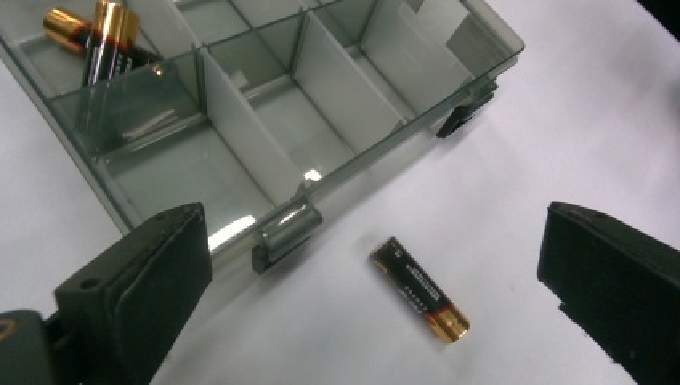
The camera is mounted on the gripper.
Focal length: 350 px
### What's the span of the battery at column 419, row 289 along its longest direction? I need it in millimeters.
50

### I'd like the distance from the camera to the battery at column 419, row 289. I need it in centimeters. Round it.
14

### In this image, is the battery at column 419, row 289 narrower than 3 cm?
yes

